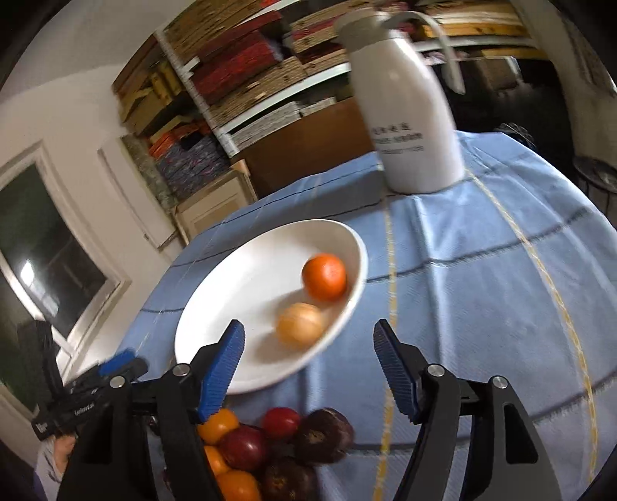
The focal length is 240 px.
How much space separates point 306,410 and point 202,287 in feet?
0.819

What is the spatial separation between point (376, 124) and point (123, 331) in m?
1.440

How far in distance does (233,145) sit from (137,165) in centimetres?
73.3

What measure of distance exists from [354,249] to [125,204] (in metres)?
1.522

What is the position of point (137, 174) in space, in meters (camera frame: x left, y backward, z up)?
(1.144, -1.189, 0.589)

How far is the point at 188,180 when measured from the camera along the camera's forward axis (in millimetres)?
1376

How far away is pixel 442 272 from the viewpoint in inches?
7.95

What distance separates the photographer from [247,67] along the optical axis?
779mm

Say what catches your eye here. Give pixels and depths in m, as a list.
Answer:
- paler yellow fruit (300, 325): 0.185 m
- white jug (408, 115): 0.250 m
- orange (324, 277): 0.223 m

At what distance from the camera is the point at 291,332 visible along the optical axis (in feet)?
0.605

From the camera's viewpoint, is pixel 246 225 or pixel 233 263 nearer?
pixel 233 263

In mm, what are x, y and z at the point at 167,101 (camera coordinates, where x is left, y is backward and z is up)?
(881, -1020, 997)

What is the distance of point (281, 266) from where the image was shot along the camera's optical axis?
33.0cm

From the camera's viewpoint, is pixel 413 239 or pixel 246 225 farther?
pixel 246 225

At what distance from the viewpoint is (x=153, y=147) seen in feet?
4.085

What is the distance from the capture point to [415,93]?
0.760ft

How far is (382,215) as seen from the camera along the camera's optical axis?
0.325m

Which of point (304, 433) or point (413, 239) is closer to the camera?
point (304, 433)
